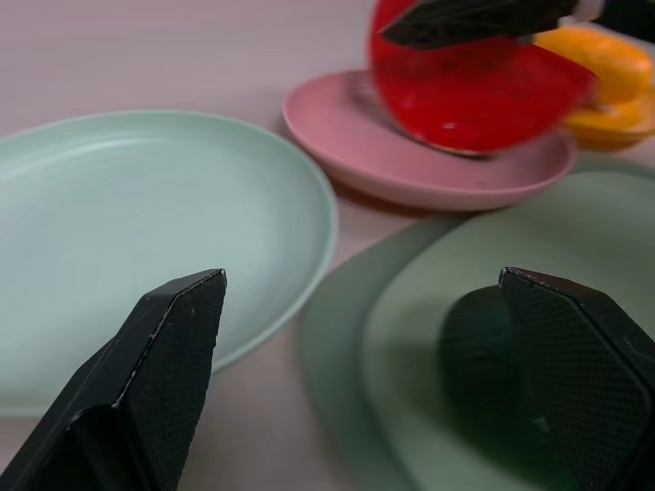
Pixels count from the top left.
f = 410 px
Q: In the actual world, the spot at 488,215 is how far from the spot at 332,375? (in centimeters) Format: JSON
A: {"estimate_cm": 14.3}
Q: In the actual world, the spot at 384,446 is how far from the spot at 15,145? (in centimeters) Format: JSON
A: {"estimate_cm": 23.6}
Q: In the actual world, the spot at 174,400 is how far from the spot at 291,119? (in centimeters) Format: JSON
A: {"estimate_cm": 22.6}
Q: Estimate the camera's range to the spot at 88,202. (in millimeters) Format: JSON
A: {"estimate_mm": 214}
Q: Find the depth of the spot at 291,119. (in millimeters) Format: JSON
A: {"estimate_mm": 267}
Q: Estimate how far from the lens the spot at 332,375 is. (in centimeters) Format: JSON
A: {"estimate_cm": 15.5}
